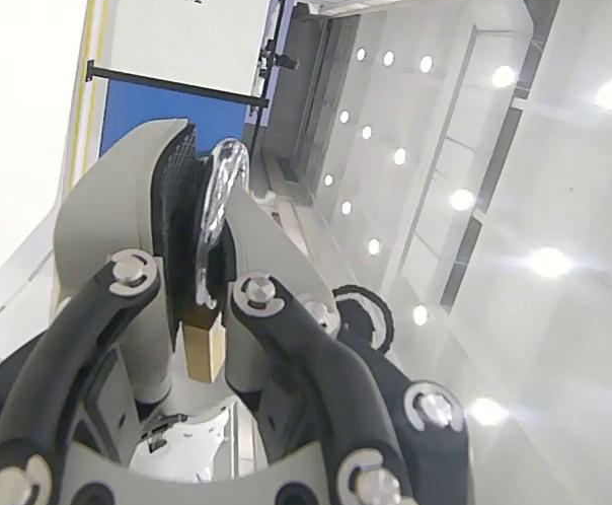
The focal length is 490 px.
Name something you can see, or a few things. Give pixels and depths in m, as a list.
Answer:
- silver shackle [220,199]: 0.116 m

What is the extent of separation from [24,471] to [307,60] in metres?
7.149

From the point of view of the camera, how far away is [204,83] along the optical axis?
2.762m

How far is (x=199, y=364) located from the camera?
0.126 metres

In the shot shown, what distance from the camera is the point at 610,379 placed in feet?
11.391

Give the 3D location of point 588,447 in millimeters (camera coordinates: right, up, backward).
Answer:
(1776, -1226, -3599)

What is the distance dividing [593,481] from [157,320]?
13.671ft

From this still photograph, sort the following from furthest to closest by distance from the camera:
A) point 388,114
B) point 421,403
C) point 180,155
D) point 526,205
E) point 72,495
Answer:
point 388,114 → point 526,205 → point 180,155 → point 421,403 → point 72,495

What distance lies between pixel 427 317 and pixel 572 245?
1.644 metres

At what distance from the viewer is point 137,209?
0.324 feet

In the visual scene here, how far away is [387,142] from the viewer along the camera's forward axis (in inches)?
231.87

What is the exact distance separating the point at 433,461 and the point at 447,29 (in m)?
5.533

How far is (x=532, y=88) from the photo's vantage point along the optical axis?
396.4cm

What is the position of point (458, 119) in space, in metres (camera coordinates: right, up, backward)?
(1.433, 1.259, -4.768)

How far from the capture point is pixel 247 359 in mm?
95

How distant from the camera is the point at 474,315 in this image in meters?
4.471

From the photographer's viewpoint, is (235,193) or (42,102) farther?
(42,102)

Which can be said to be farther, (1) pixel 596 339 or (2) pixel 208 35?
(1) pixel 596 339
